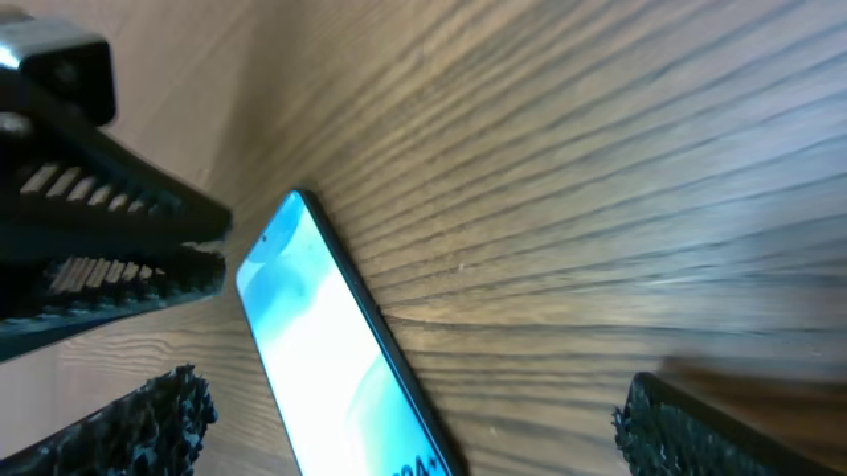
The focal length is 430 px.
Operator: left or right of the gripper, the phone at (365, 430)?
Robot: left
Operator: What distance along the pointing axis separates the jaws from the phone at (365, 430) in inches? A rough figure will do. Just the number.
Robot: 2
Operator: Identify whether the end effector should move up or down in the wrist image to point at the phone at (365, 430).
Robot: down
